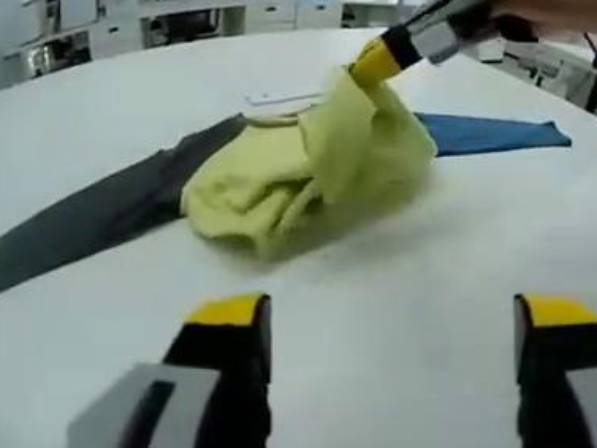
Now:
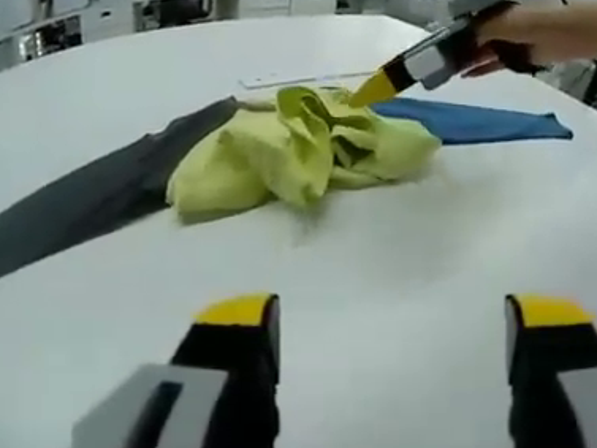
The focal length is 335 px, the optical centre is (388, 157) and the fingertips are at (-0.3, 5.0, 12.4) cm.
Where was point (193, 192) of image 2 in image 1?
[206, 204]
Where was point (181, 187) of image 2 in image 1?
[194, 200]
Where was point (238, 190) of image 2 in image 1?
[248, 202]
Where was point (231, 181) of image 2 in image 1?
[242, 193]
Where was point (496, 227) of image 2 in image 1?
[493, 234]
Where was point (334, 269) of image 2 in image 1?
[337, 277]
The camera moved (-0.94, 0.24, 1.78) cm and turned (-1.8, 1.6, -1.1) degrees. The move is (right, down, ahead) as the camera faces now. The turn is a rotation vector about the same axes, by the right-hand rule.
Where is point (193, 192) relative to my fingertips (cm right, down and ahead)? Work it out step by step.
In image 1: (206, 204)
Lens distortion: too large to triangulate
Depth ~ 26.5 cm
Right of the camera ~ -17.7 cm
Down from the camera ~ 3.2 cm
From the fingertips = (right, down, depth) - fingertips = (-17.7, 3.2, 26.5) - (-0.3, 5.0, 12.4) = (-17.4, -1.8, 14.1) cm
Between the fingers? no
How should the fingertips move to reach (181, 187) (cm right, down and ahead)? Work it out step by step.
In image 1: (194, 200)
Lens distortion: too large to triangulate
Depth ~ 26.7 cm
Right of the camera ~ -19.3 cm
Down from the camera ~ 2.8 cm
From the fingertips = (right, down, depth) - fingertips = (-19.3, 2.8, 26.7) - (-0.3, 5.0, 12.4) = (-19.0, -2.2, 14.3) cm
Between the fingers? no
